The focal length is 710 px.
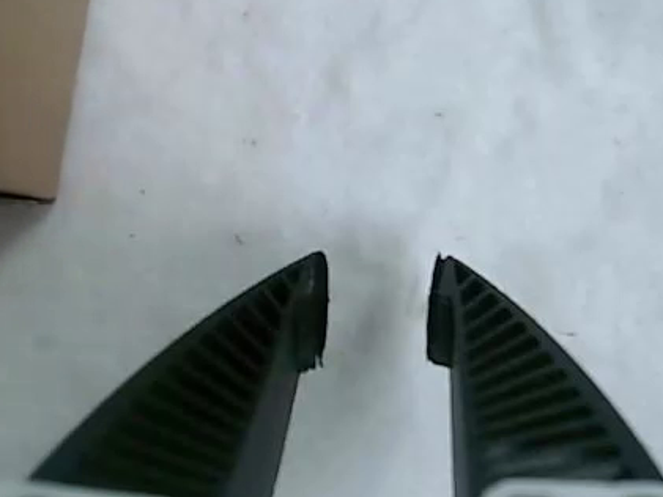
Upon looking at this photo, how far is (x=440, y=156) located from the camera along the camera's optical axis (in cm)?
18.3

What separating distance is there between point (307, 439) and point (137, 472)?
10.0cm

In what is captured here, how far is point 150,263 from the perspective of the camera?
0.585 ft

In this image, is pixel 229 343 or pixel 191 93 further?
pixel 191 93

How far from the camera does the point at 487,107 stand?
184 millimetres

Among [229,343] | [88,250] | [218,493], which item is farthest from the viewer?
[88,250]

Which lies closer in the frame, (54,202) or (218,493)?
(218,493)

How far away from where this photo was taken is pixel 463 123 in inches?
7.23

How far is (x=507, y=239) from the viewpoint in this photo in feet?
0.610

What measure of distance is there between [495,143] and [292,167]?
0.054m

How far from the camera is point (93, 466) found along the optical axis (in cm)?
8.5

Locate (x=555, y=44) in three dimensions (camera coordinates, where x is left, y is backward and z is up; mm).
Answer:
(-60, -186, 55)

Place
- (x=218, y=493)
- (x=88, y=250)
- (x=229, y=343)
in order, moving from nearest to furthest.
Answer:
(x=218, y=493) < (x=229, y=343) < (x=88, y=250)

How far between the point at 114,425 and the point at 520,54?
143 millimetres

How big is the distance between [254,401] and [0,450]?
4.10 inches

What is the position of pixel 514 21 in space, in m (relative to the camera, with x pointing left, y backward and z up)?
(-0.049, -0.186, 0.061)

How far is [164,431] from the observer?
9.1cm

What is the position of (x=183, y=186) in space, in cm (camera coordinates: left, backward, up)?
(3.7, -18.0, 1.6)

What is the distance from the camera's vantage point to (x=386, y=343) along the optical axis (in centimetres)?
18.2

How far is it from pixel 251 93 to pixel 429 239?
5.9 centimetres

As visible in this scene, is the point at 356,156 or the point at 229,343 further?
the point at 356,156

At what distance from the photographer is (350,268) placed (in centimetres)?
18.1

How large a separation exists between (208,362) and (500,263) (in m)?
0.104
